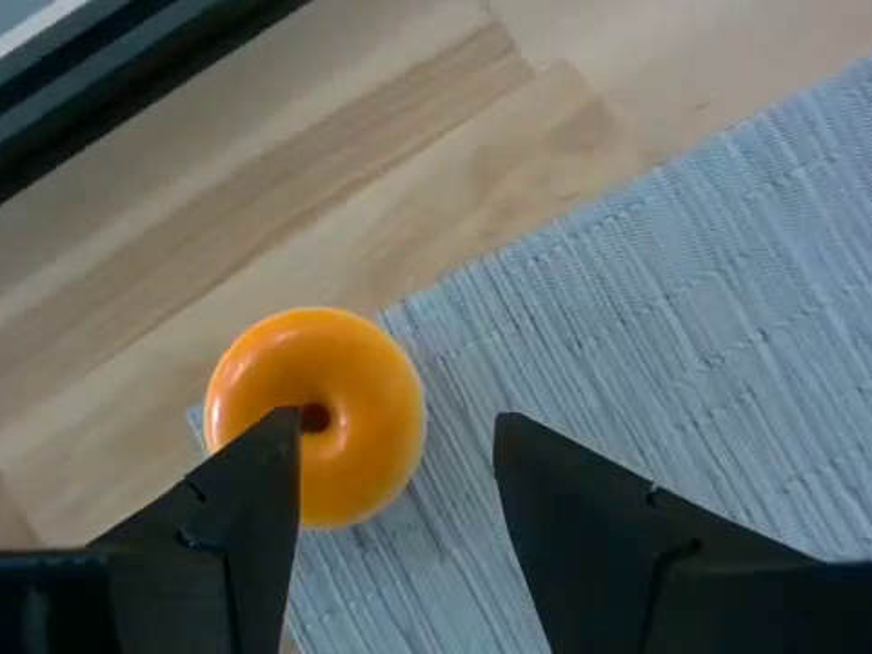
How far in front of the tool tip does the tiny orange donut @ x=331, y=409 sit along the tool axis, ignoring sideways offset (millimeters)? Around 22 mm.
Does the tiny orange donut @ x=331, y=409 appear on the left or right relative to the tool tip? Left.
